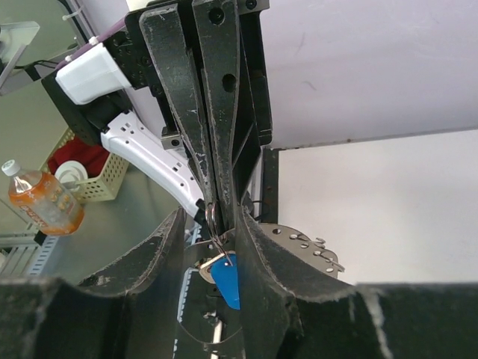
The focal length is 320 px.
Between the yellow basket at (98, 190) and the orange bottle at (39, 196), what's the distance in centimeters?
Looks like 13.5 centimetres.
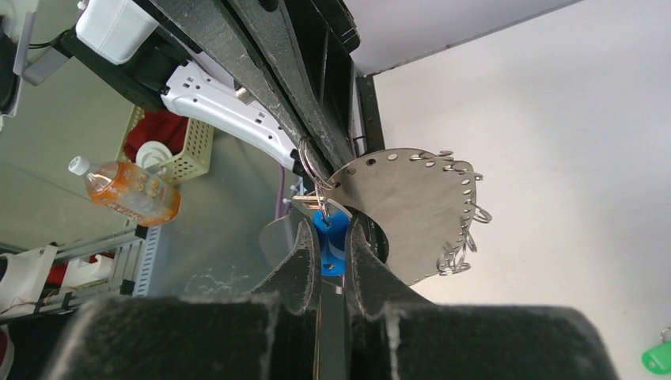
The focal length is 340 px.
Between the orange bottle at (129, 190) and the yellow basket at (187, 165), what's the distance in centimeters?
Looks like 12.3 centimetres.
